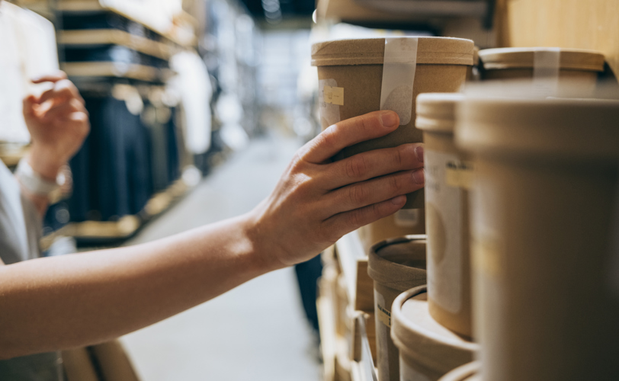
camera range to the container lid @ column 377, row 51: 0.458 m
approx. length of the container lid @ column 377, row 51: 0.118 m
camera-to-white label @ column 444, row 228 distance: 0.358 m
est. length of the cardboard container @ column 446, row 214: 0.134 m
